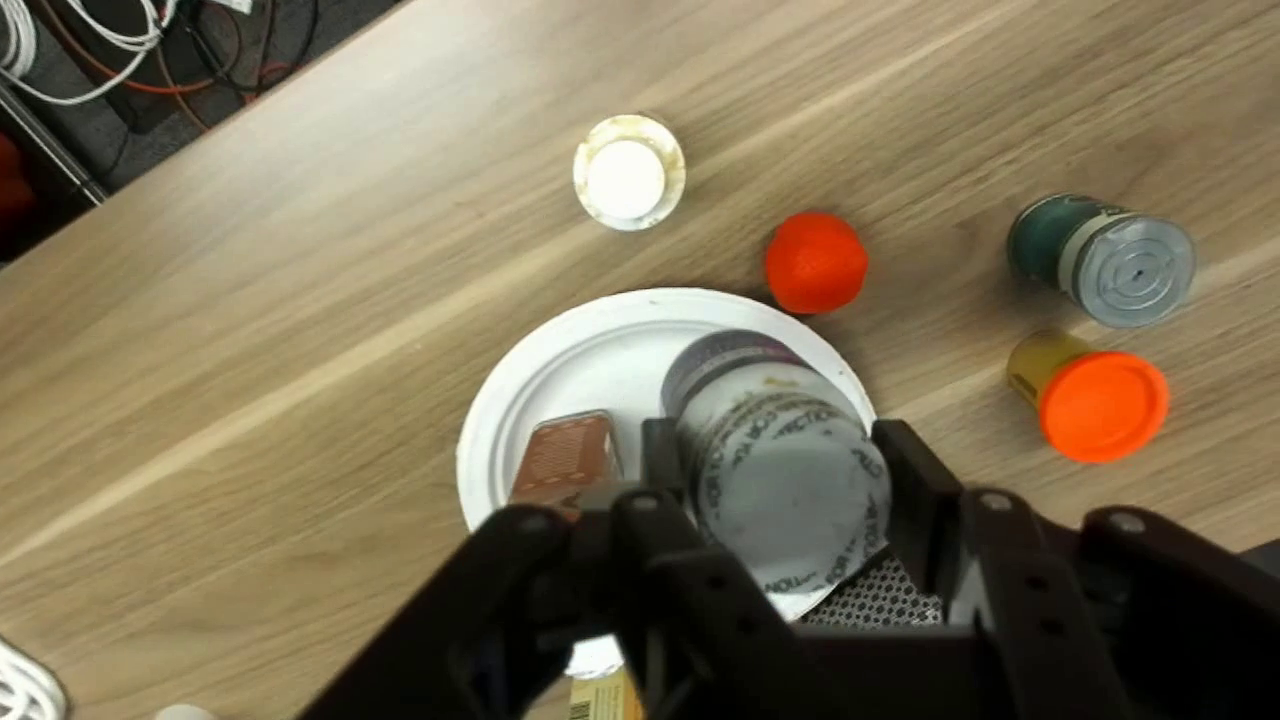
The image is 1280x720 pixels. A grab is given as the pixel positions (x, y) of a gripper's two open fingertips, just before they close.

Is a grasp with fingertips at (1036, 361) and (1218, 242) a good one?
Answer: No

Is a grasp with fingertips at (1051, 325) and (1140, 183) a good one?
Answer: Yes

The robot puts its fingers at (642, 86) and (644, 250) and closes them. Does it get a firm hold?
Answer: Yes

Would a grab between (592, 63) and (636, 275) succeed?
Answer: Yes

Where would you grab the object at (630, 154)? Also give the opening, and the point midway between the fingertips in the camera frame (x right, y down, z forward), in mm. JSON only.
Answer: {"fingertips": [[553, 137], [706, 206]], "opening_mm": 63, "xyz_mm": [-5, -72, 277]}

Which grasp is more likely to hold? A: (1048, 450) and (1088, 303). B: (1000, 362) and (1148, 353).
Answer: B

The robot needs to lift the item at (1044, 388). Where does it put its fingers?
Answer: [[1014, 439], [1132, 323]]

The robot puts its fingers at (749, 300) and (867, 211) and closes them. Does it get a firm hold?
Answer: Yes

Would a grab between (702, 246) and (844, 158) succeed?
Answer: No

